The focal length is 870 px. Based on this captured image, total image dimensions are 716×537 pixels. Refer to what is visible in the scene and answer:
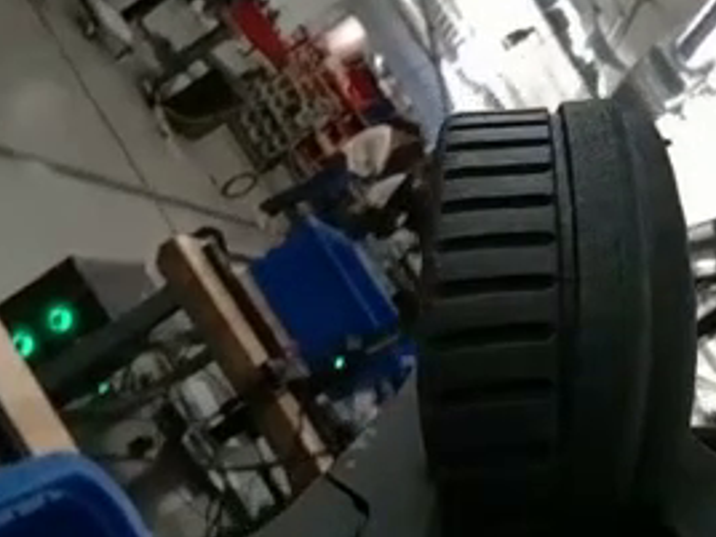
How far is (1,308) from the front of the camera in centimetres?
229.2

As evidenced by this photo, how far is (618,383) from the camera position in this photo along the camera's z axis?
0.080 meters

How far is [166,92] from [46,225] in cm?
232.0

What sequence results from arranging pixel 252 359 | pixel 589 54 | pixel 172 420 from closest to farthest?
pixel 252 359, pixel 172 420, pixel 589 54

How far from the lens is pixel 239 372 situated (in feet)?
5.931

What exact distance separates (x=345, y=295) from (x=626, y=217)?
1991 millimetres

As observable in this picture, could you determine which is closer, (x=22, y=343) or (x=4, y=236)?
(x=22, y=343)

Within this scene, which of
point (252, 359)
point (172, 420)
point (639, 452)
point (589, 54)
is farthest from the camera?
point (589, 54)

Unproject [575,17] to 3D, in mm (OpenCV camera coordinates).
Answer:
(1280, -1473, 4975)

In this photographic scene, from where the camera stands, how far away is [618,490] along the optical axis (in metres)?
0.080

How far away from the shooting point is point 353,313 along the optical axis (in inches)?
80.76

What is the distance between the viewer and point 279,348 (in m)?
1.912

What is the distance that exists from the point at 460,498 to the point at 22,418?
0.862 meters

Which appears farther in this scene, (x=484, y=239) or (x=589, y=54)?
(x=589, y=54)

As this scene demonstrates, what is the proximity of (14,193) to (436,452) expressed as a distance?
3675 millimetres

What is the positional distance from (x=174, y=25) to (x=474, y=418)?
19.602 feet

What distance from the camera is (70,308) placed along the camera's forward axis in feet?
7.371

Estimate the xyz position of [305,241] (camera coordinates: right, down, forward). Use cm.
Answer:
(-12.3, -6.5, 215.3)

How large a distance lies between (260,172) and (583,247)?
581.1cm

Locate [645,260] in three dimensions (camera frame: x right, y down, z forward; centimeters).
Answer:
(2.9, -0.1, 8.4)

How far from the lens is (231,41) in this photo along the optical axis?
18.670ft

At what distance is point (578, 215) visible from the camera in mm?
86

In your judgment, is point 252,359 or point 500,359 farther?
point 252,359
